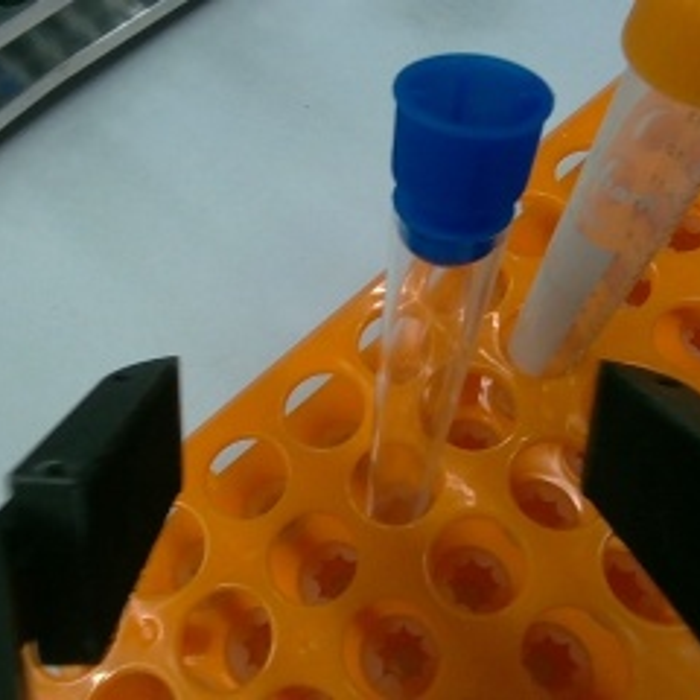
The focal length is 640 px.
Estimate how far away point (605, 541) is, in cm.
11.7
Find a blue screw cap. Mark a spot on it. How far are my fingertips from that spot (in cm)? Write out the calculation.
Where the fingertips would meet: pixel (370, 399), depth ≈ 11.2 cm
Blue screw cap: pixel (473, 100), depth ≈ 6.4 cm
Ahead = object depth - fingertip depth = 6.4 - 11.2 = -4.8 cm
Right of the fingertips ≈ 0.7 cm
Down from the fingertips ≈ -3.4 cm
Total distance = √(ahead² + right² + down²) = √((-4.8)² + 0.7² + (-3.4)²) = 5.9 cm
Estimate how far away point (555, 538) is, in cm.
11.8
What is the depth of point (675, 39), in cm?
6.6
